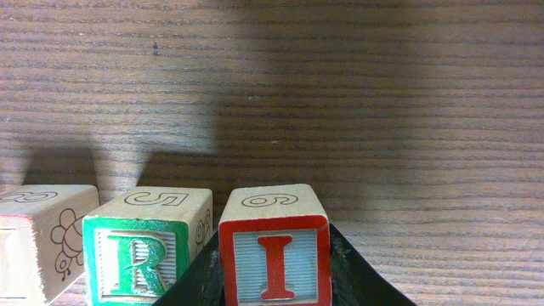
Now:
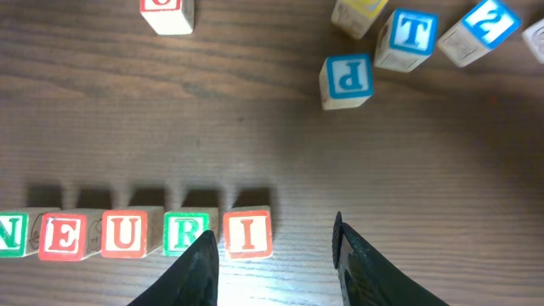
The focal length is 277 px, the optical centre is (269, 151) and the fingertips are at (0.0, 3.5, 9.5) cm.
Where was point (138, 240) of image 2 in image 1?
[20, 277]
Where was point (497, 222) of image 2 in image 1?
out of view
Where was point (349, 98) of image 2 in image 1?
out of view
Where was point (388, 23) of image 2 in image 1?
out of view
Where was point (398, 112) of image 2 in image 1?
out of view
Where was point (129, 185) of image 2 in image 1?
[17, 143]
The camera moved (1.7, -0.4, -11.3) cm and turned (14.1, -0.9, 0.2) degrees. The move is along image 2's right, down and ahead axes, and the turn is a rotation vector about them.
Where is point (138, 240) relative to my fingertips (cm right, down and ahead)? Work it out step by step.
Match in image 1: (20, 277)
Lens distortion: small
Corrected for the turn = (20, 277) rotated by (-14.1, 0.9, -0.2) degrees = (-11, 370)
Disparity in x = -11 - 138 = -149 px
Pixels from centre = -11 - 269 = -280 px
Depth = (focal length · move right - pixels from centre · move ahead) / disparity = (277 · 1.7 - (-280) · (-11.3)) / (-149) = (470.9 - 3164) / (-149) = -2693.1 / (-149) = 18.1 cm
Right of the camera = (x - centre x) · depth / focal length = (138 - 269) · 18.1 / 277 = -8.6 cm
Down from the camera = (y - centre y) · depth / focal length = (240 - 151) · 18.1 / 277 = 5.8 cm
Offset = (right, down, depth) - fingertips = (-8.6, 5.8, 18.1) - (0.0, 3.5, 9.5) = (-8.6, 2.3, 8.6) cm
Would closing now pinch that exact spot? no
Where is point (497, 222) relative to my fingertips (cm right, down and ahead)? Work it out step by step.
Match in image 1: out of view, so can't triangulate
Estimated depth ≈ 20.3 cm
Right of the camera ≈ 17.0 cm
Down from the camera ≈ 5.2 cm
Offset = (right, down, depth) - fingertips = (17.0, 5.2, 20.3) - (0.0, 3.5, 9.5) = (17.0, 1.7, 10.8) cm
Would closing now pinch that exact spot? no
